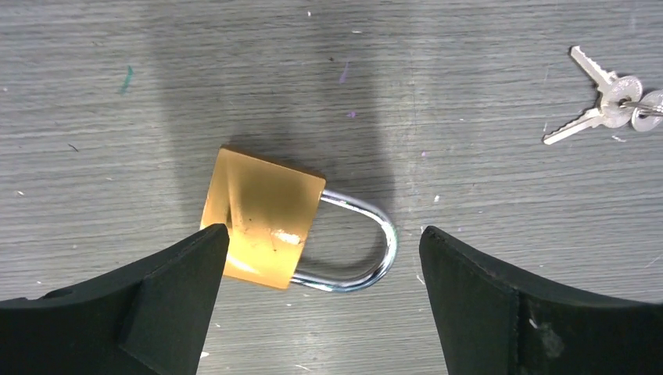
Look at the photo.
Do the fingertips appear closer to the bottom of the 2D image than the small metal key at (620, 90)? yes
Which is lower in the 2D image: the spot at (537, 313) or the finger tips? the spot at (537, 313)
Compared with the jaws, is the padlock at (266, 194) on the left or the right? left
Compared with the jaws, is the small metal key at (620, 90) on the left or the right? right
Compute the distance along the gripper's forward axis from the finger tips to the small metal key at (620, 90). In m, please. 0.056
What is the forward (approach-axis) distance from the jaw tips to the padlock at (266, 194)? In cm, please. 1.4
